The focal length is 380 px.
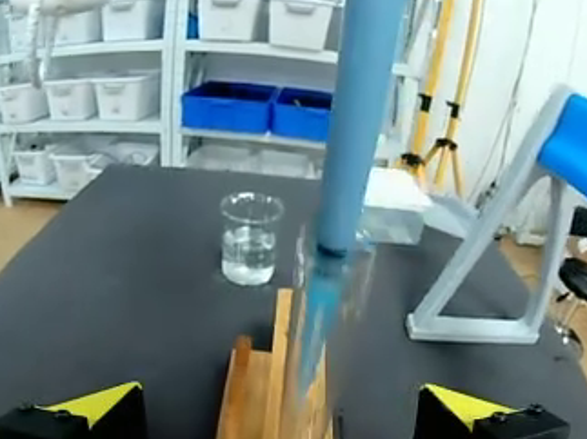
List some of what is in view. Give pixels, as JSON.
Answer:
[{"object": "beaker", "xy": [251, 236]}, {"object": "clear test tube", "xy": [304, 376]}]

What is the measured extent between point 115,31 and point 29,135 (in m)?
1.077

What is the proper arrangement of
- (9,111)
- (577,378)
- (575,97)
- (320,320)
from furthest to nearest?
(9,111), (577,378), (575,97), (320,320)

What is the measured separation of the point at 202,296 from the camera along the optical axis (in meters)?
0.385

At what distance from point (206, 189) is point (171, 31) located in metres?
1.325

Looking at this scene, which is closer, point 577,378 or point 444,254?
point 577,378

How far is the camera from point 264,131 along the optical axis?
171.9cm

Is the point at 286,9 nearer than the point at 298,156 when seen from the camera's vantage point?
Yes

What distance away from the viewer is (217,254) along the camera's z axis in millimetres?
457

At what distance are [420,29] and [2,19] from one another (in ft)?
8.235

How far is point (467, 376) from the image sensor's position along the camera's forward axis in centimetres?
31.7

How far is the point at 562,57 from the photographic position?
2.000m

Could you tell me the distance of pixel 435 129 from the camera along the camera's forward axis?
2.228 m

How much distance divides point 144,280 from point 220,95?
75.20 inches

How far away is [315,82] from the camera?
2217mm

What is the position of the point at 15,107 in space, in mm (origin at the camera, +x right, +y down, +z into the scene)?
(-1556, -676, 1691)

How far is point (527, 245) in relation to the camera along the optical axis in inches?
92.83

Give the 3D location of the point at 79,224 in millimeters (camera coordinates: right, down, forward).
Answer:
(-302, 1, 483)
